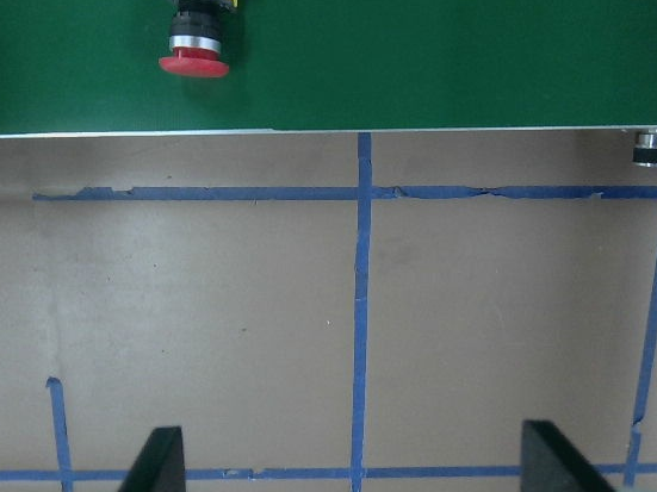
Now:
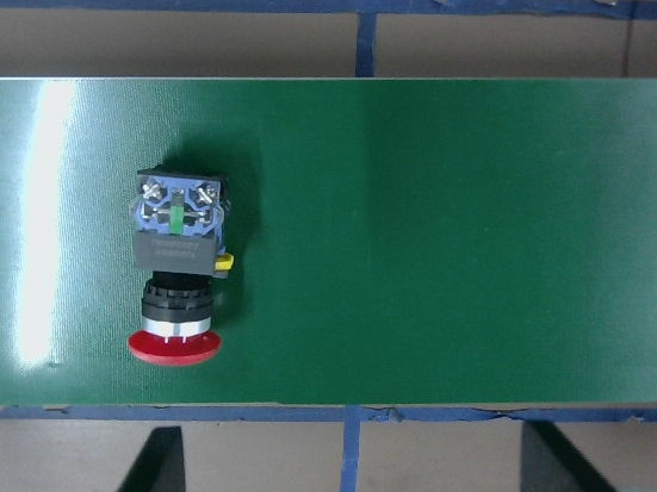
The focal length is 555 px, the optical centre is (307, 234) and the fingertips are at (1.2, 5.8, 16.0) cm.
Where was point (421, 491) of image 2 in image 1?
[422, 262]
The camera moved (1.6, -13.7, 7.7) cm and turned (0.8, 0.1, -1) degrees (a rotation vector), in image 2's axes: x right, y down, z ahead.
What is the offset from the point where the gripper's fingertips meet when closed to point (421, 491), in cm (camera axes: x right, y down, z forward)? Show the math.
In image 1: (422, 262)
Lens distortion: small
Without the rotation = (422, 262) rotated by (-0.8, -0.1, 1) degrees = (421, 272)
Parallax in y = 272 - 491 = -219 px
Pixels from centre = 272 - 234 = 38 px
Depth = (focal length × move down - pixels from centre × move ahead) / parallax = (555 × (-13.7) - 38 × 7.7) / (-219) = (-7603.5 - 292.6) / (-219) = -7896.1 / (-219) = 36.1 cm
Right of the camera = (x - centre x) × depth / focal length = (421 - 307) × 36.1 / 555 = 7.4 cm
Down from the camera = (y - centre y) × depth / focal length = (491 - 234) × 36.1 / 555 = 16.7 cm
From the fingertips = (right, down, depth) - fingertips = (7.4, 16.7, 36.1) - (1.2, 5.8, 16.0) = (6.2, 10.9, 20.1) cm
Is that point where the fingertips would close? no
